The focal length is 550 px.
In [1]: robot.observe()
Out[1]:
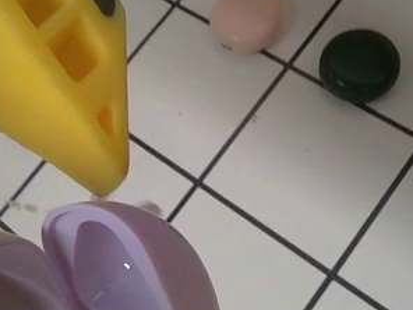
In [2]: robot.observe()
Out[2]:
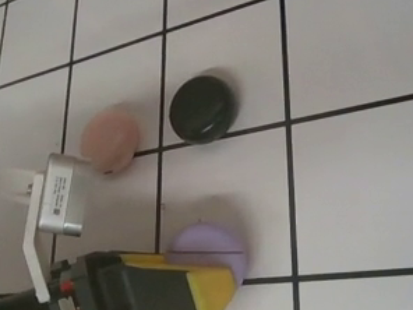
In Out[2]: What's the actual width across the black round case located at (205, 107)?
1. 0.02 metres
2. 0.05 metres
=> 2.
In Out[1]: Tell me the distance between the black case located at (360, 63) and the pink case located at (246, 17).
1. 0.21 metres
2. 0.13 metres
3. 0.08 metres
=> 3.
